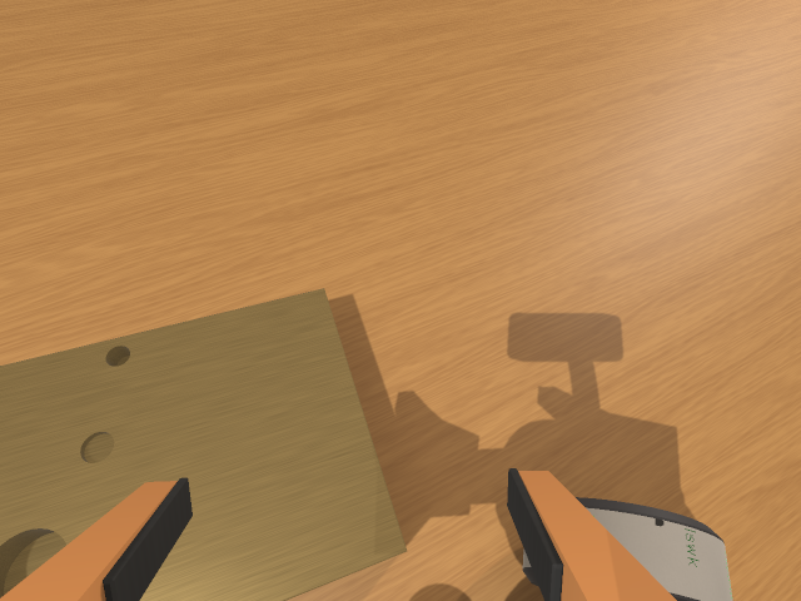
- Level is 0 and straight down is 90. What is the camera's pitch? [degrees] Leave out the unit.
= 59
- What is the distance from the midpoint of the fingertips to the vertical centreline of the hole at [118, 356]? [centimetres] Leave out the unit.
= 15
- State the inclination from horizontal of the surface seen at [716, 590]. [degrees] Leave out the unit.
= 27
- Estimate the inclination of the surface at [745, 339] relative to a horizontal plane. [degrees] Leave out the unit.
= 0
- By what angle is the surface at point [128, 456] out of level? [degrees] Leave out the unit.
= 0
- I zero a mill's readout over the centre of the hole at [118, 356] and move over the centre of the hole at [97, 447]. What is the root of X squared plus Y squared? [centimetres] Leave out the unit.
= 5
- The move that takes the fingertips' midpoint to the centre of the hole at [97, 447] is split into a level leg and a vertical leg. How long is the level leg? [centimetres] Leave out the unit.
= 13
